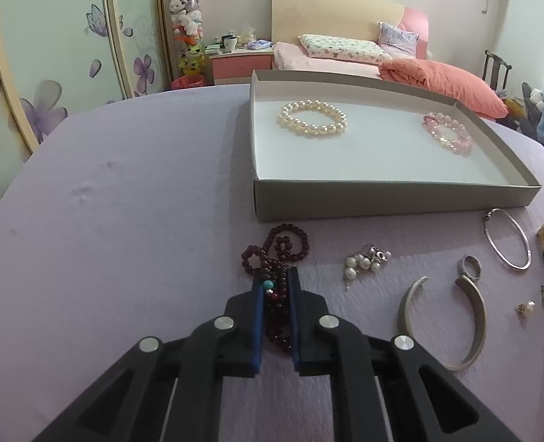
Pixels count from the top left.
(1) Along the viewing direction, how far away is pixel (301, 242)? In metres, please. A rough figure will do.
Solution: 0.15
(2) how far behind pixel (226, 234), depth-wise, is pixel (302, 66)? In metres, please. A rough figure will do.
Solution: 1.09
(3) Say the depth of pixel (150, 217). In metres, please. A rough figure will do.
Solution: 0.16
(4) What is the distance between pixel (302, 66) and pixel (301, 242), measured point to point? In metres, please. A rough figure will do.
Solution: 1.44
(5) I want to know how far pixel (175, 76) is from the camera. In metres, please. A rough figure will do.
Solution: 1.72
(6) How far is pixel (175, 76) to pixel (226, 234)? In metres, please. A rough figure will do.
Solution: 2.15
(7) Pixel (229, 332) — depth? In metres, please. A rough figure will do.
Solution: 0.07
(8) What distance is pixel (203, 283) from the camera at? In metres, please. A rough figure will do.
Solution: 0.13
